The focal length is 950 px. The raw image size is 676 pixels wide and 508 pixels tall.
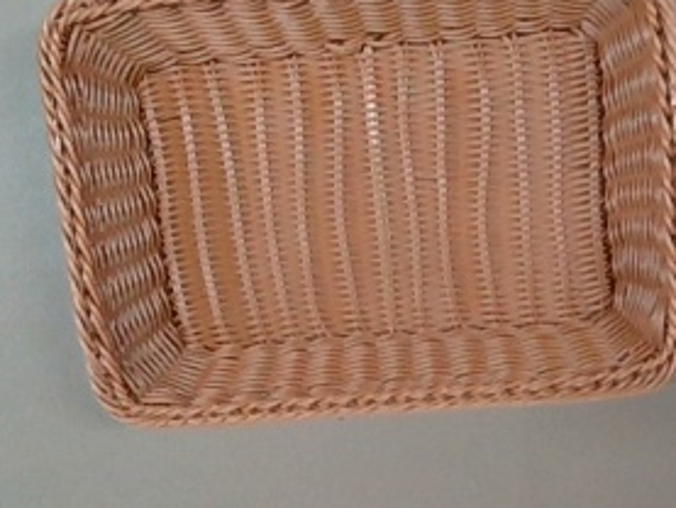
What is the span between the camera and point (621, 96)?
0.537m

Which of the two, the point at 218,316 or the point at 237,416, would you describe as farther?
the point at 218,316

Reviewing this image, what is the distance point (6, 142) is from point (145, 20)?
5.14 inches

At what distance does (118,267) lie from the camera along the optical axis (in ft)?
1.883

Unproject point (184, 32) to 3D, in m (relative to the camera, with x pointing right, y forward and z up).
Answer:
(-0.085, 0.563, 0.123)

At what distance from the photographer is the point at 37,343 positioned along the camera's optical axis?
2.046 ft

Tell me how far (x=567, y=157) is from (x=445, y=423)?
0.182 meters

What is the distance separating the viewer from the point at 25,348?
625 millimetres

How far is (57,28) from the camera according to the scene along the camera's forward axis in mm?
544

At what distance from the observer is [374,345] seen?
0.580m

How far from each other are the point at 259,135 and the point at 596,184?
0.205 metres

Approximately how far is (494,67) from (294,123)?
0.124 meters

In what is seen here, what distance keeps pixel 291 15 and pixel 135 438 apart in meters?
0.281

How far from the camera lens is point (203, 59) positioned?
1.929ft

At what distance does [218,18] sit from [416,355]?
0.726ft

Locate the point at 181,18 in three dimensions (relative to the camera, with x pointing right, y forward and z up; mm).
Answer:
(-84, 550, 128)

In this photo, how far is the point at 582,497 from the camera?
58.3 cm

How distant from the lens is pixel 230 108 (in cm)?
59.2

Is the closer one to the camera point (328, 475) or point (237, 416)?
point (237, 416)

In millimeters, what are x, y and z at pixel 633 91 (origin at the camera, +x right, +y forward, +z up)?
(166, 524, 91)
